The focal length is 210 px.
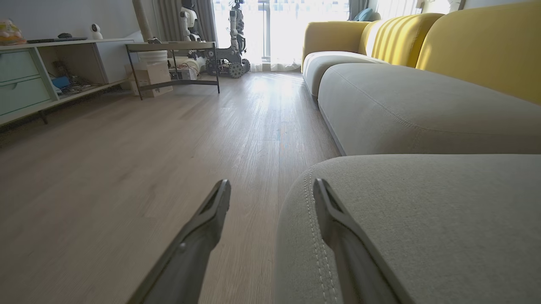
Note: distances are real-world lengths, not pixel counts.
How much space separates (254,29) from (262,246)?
371.0 centimetres

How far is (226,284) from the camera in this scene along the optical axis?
1.681 feet

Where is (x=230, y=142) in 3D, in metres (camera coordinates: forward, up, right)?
(1.203, 0.055, -0.221)

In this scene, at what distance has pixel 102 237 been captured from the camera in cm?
63.4

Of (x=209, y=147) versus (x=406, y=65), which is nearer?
(x=209, y=147)

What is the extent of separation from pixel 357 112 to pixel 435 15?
48.90 inches

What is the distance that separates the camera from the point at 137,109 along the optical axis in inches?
69.71

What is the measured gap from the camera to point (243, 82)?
2769 mm

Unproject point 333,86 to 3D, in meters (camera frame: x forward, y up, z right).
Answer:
(1.114, 0.345, 0.342)

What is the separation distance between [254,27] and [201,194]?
11.418ft

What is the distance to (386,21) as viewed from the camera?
6.192 feet

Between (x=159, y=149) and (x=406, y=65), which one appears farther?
(x=406, y=65)

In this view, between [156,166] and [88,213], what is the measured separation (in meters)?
0.313

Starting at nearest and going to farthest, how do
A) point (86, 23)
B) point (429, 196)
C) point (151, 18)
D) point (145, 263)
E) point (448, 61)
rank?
point (429, 196) < point (145, 263) < point (448, 61) < point (86, 23) < point (151, 18)

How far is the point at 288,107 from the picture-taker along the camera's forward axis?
5.754ft

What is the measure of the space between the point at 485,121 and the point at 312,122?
101.8 centimetres

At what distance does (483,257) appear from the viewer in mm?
167

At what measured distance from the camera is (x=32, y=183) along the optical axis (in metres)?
0.878

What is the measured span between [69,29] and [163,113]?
1.266m

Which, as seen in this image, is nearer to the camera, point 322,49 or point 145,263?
point 145,263

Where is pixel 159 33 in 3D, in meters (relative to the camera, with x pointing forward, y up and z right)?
(3.332, 1.907, -1.751)

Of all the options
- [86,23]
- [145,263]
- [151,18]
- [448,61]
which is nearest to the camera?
[145,263]

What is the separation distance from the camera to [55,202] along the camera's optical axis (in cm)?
77.5
